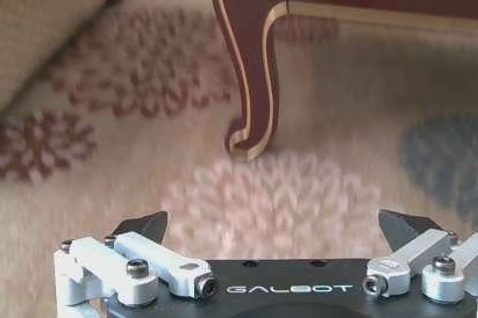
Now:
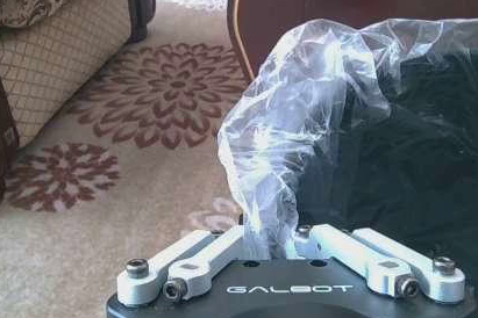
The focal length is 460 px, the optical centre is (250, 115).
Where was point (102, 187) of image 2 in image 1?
[80, 157]
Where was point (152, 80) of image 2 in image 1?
[129, 47]
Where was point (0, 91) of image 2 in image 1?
out of view
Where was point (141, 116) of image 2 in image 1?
[118, 84]
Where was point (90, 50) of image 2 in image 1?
[63, 14]
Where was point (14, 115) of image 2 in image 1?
out of view
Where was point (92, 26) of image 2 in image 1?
out of view
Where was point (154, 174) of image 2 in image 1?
[132, 144]
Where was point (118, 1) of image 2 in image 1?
out of view
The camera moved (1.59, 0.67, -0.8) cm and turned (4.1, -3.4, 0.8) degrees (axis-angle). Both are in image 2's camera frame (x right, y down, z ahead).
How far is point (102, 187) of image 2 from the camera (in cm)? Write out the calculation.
Match in image 1: (80, 157)
Lens distortion: small
With the camera's turn undone = (80, 157) rotated by (-4.1, 3.4, -0.8) degrees = (110, 191)
Parallax in x = 110 - 102 = 8 px, too small to triangulate
Depth by eye ≈ 87.4 cm
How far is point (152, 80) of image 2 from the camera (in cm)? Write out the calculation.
Match in image 1: (129, 47)
Lens distortion: small
With the camera's turn undone = (129, 47) rotated by (-4.1, 3.4, -0.8) degrees = (158, 83)
Parallax in x = 158 - 152 = 6 px, too small to triangulate
Depth by eye ≈ 125.3 cm
